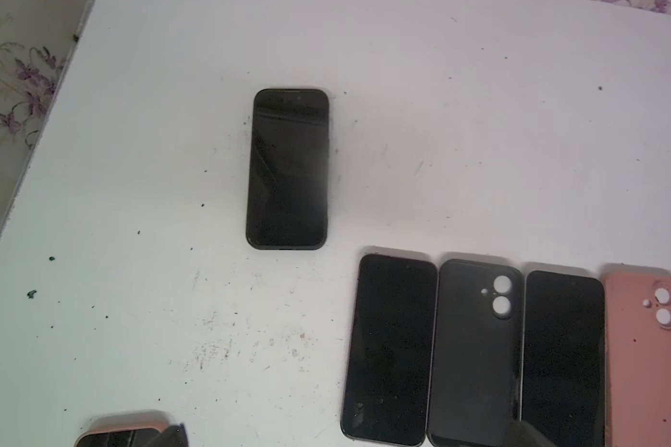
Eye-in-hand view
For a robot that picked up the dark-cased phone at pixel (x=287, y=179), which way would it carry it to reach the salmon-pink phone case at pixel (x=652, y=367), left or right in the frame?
Right.
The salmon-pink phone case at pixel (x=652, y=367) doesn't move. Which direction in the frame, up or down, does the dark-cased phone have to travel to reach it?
Down.
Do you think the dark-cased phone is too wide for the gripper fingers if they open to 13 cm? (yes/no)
No.
